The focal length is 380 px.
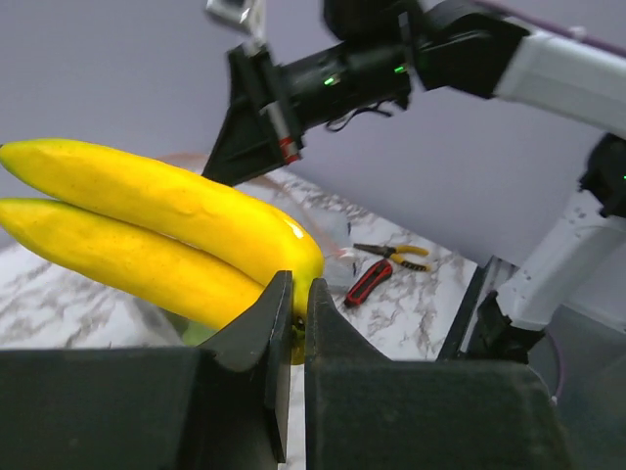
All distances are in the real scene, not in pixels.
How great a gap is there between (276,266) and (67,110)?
0.684m

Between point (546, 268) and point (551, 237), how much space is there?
0.039 m

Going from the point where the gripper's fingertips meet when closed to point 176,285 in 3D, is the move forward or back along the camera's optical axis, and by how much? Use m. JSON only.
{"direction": "forward", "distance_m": 0.021}

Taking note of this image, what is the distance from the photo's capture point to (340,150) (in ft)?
3.039

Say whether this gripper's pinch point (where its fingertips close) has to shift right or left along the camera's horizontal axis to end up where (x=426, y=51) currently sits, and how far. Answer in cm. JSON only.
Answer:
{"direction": "right", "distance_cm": 9.2}

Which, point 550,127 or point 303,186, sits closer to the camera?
point 550,127

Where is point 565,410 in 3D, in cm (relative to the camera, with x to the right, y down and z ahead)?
(39.4, 26.9, 59.6)

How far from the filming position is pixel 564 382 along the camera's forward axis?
0.636m

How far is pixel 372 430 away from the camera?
1.18 inches

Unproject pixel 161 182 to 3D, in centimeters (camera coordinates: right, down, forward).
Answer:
(-6.8, -2.5, 16.9)

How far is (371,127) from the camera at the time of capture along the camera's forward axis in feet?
2.817

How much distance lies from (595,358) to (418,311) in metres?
0.327

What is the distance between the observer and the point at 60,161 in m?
0.170

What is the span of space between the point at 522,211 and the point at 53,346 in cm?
85.6

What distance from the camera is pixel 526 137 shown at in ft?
2.303

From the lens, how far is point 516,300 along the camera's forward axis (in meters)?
0.505

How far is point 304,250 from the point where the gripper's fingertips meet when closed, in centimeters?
2.0

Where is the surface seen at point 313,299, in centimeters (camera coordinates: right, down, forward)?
(-0.1, 1.8, 11.6)

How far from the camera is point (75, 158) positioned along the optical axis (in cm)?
17.0

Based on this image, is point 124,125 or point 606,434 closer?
point 606,434

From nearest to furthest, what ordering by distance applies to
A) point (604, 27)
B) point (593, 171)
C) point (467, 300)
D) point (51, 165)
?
point (51, 165) < point (593, 171) < point (604, 27) < point (467, 300)

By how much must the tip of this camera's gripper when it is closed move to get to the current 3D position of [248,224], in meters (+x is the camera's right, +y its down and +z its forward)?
(-0.022, -0.025, 0.014)

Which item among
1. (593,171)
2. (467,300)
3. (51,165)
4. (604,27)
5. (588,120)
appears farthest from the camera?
(467,300)

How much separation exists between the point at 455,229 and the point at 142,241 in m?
0.804

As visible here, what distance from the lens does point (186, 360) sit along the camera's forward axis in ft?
0.115

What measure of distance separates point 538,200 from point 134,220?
0.777 meters

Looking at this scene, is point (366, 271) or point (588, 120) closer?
point (588, 120)
